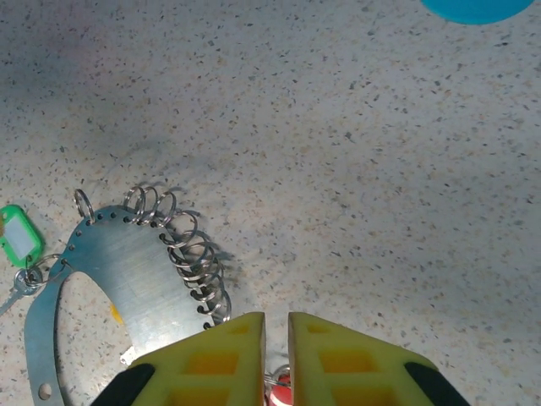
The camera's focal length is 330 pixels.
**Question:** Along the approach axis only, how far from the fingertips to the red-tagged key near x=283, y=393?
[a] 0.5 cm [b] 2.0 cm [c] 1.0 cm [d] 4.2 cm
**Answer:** d

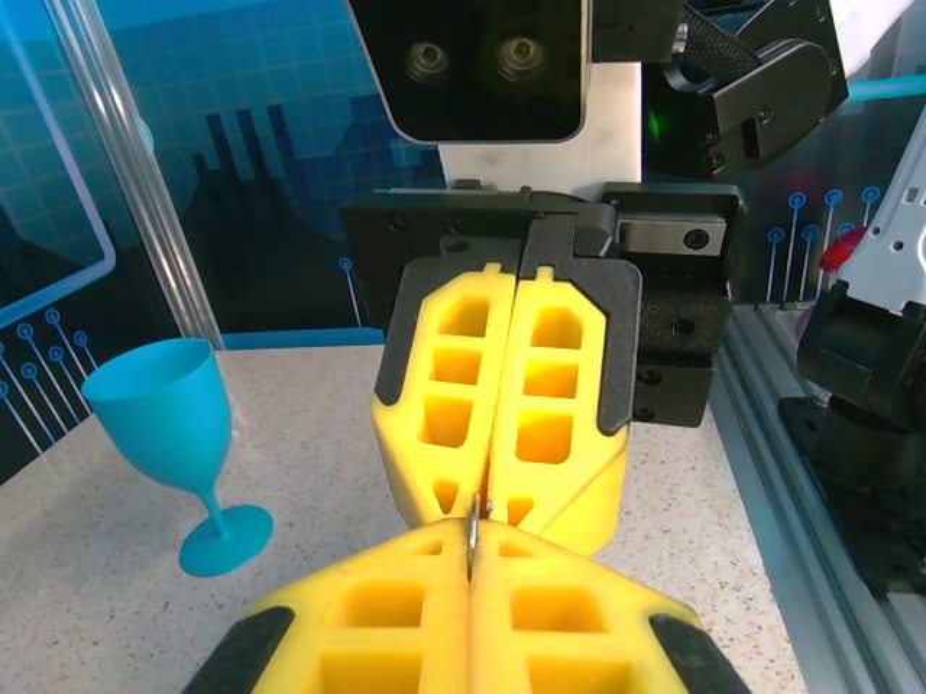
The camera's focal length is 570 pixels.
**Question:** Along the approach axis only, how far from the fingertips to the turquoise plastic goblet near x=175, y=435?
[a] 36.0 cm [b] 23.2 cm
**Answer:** b

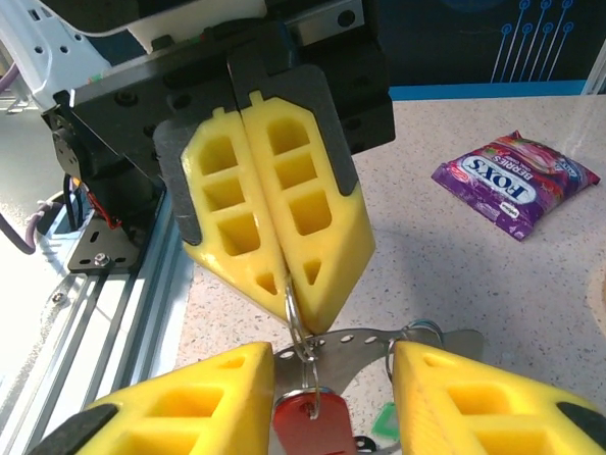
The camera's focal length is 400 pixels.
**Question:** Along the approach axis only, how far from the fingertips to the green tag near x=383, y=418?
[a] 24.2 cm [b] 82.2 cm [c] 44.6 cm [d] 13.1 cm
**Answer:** d

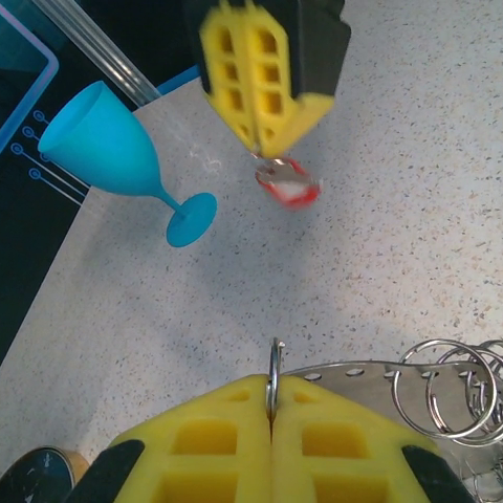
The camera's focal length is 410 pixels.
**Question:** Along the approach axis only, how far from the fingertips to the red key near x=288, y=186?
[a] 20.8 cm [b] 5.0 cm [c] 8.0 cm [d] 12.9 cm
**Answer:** d

